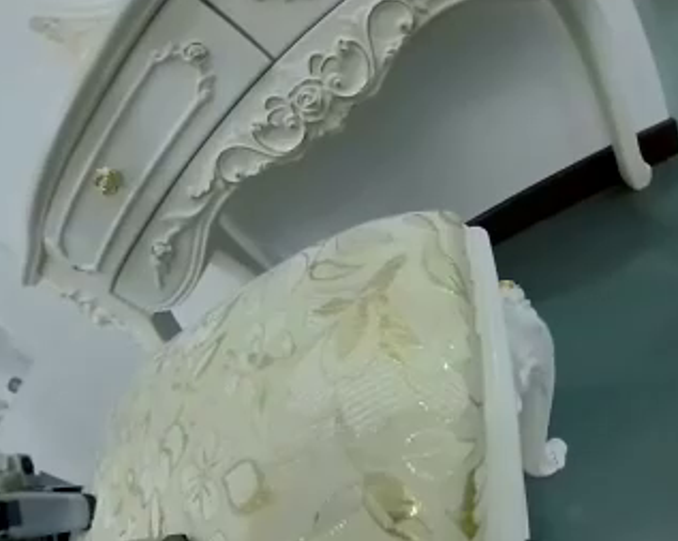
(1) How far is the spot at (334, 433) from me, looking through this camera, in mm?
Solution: 85mm
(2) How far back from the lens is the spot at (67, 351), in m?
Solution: 0.907m
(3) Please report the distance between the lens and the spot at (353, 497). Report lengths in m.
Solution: 0.070m
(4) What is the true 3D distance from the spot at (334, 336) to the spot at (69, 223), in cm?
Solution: 56.6cm
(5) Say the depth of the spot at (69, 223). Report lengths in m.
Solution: 0.455m
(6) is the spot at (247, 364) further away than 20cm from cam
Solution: No
